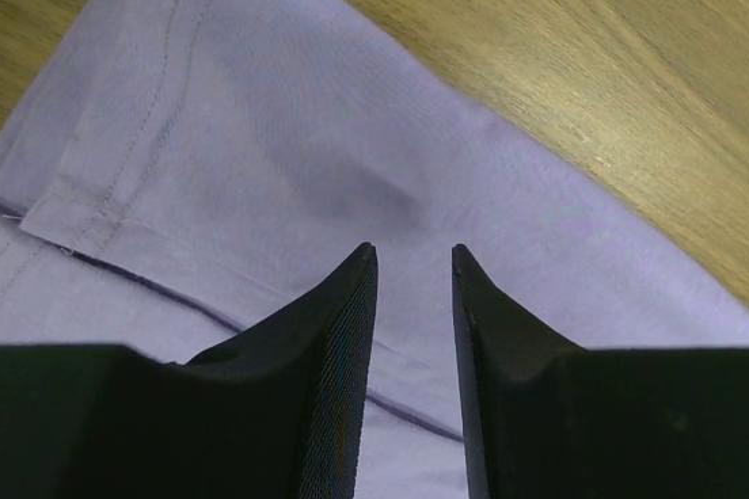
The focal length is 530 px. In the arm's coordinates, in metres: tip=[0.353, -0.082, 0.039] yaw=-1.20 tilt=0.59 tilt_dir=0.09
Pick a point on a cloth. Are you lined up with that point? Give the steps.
Cloth: at (223, 129)
Going straight down, the gripper lands at: (400, 225)
Offset right in the image ≈ -0.050 m
Offset up in the image ≈ 0.034 m
Image right, in the arm's axes = (cos(yaw), sin(yaw)) = (cos(-1.20), sin(-1.20)) = (0.362, -0.932)
Image up, in the arm's axes = (-sin(yaw), cos(yaw)) = (0.932, 0.362)
Move = offset right × image right + offset up × image up = -0.050 × (0.362, -0.932) + 0.034 × (0.932, 0.362) = (0.014, 0.059) m
New position = tip + move = (0.353, -0.082) + (0.014, 0.059) = (0.367, -0.023) m
Length of the move = √(0.014² + 0.059²) = 0.061 m
Lined up (within 0.02 m)? 0.061 ≥ 0.02, so no
